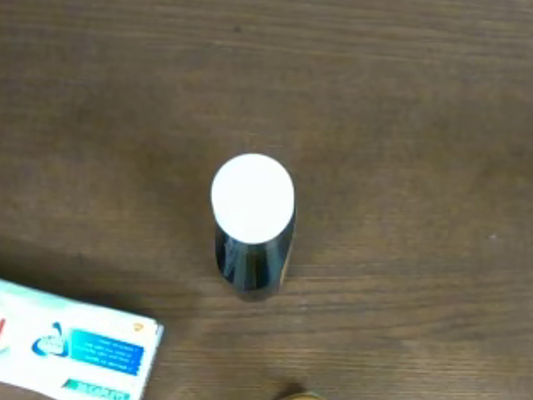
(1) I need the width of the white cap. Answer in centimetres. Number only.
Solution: 2.9
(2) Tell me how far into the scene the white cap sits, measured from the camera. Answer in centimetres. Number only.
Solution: 20.1
